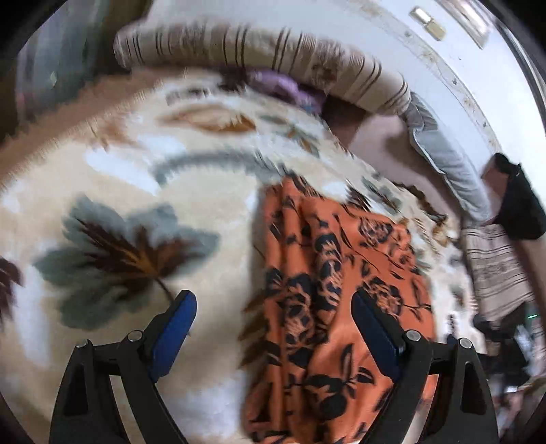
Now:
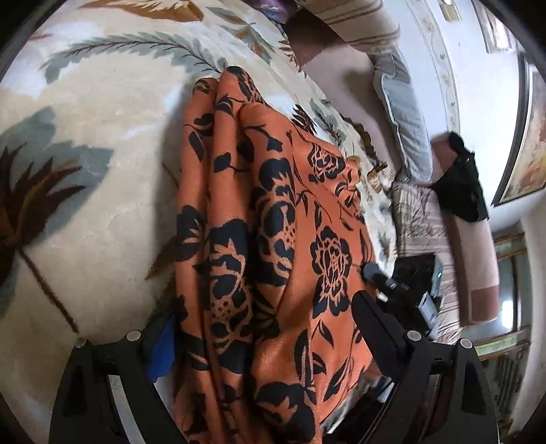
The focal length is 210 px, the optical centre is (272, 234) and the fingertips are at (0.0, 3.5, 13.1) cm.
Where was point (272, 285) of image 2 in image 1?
[325, 310]
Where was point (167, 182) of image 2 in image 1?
[257, 255]
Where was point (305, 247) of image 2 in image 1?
[352, 288]
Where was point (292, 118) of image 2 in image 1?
[346, 200]
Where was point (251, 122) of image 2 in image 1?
[308, 211]
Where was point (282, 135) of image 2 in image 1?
[329, 216]
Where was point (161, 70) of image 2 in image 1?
[238, 178]
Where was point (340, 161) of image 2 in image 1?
[388, 226]
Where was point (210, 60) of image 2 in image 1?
[272, 165]
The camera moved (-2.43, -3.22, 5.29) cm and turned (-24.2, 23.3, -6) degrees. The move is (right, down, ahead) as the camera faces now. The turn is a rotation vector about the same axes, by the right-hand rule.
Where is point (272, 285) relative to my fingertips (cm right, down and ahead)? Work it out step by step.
Match in image 1: (325, 310)
Lens distortion: too large to triangulate
Depth ~ 9.4 cm
Right of the camera = (x - centre x) * depth / focal length = (272 - 272) * 9.4 / 210 = 0.0 cm
Down from the camera = (y - centre y) * depth / focal length = (285 - 234) * 9.4 / 210 = 2.3 cm
Offset = (right, down, depth) - fingertips = (0.0, 2.3, 9.4) - (0.0, 3.5, 13.1) = (0.0, -1.2, -3.7) cm
Between the fingers? no
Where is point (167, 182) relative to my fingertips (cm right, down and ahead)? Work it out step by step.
Match in image 1: (257, 255)
Lens distortion: too large to triangulate
Depth ~ 11.1 cm
Right of the camera ~ -6.2 cm
Down from the camera ~ -3.1 cm
Offset = (right, down, depth) - fingertips = (-6.2, -3.1, 11.1) - (0.0, 3.5, 13.1) = (-6.2, -6.6, -2.0) cm
Between the fingers? no
